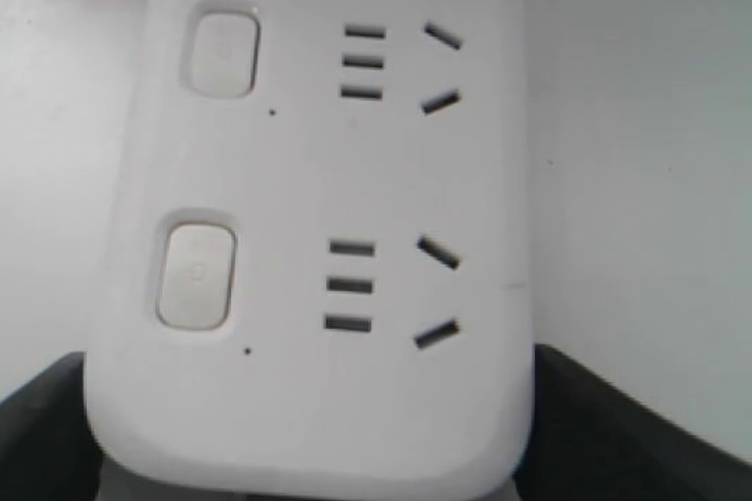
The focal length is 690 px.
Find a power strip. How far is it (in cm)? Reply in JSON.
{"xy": [318, 386], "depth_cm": 9.5}
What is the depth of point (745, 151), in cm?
15.4
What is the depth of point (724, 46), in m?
0.162
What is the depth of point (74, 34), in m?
0.155
